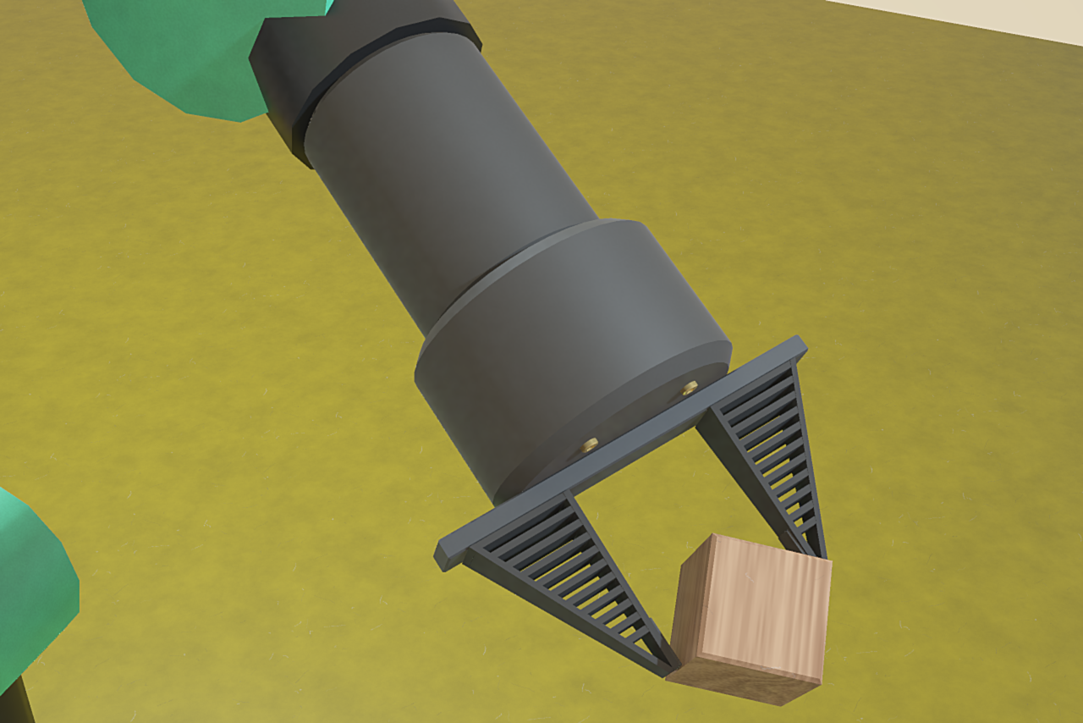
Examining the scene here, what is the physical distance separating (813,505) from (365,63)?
0.178 m

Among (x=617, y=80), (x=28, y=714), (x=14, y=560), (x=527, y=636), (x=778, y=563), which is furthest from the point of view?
(x=617, y=80)

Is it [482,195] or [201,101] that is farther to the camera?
[201,101]

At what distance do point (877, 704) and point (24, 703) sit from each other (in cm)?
160.2

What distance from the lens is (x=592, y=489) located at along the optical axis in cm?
236.1

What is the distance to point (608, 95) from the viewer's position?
3872 mm

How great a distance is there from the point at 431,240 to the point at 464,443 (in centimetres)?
5.7

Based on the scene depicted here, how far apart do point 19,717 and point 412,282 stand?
306 mm

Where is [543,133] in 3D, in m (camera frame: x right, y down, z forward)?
(0.006, -0.623, 3.644)

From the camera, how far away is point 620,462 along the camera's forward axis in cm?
37.2

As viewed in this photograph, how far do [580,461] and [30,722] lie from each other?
0.331m

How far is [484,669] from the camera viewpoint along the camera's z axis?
200.4 cm

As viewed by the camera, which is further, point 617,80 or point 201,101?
point 617,80

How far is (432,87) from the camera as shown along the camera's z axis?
0.379 metres

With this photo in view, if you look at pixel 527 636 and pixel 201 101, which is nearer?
pixel 201 101

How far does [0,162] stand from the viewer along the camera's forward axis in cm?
346.3

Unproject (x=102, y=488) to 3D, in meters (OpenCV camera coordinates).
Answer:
(-0.774, 0.225, 2.352)

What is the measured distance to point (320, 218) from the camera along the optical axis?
3.217 m

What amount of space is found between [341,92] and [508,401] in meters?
0.106

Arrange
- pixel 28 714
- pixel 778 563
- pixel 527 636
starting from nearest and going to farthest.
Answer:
pixel 778 563 → pixel 28 714 → pixel 527 636

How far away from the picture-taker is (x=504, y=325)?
1.146 ft

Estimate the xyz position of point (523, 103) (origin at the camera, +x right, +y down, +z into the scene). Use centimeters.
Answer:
(-5.2, -73.7, 381.5)

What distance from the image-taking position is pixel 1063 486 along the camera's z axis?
2.381m
